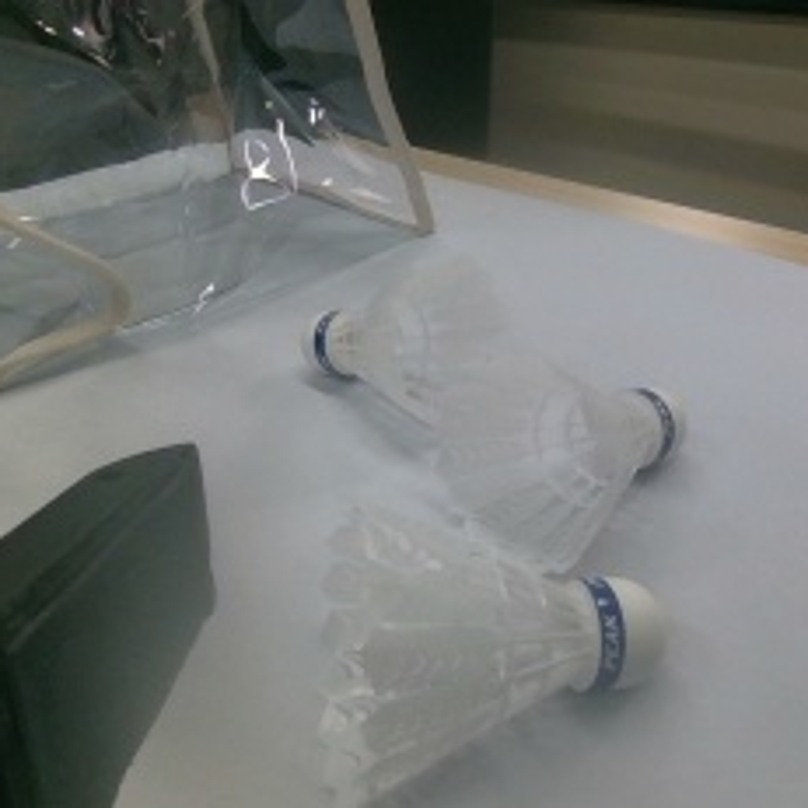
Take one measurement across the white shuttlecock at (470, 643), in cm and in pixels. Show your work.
Real size ≈ 4.4 cm
Endpoints: (417, 524), (504, 719)
Size in pixels = sqrt((504 - 417)^2 + (719 - 524)^2) = 214 px
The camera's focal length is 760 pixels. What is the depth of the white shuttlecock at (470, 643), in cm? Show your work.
Distance from the camera = focal length * real size / size in pixels = 760 * 4.4 / 214 = 15.6 cm
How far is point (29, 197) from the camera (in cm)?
28.1
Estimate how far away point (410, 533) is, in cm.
15.4
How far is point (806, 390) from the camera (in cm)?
29.4
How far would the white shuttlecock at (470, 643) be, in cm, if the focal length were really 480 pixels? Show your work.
Distance from the camera = focal length * real size / size in pixels = 480 * 4.4 / 214 = 9.9 cm
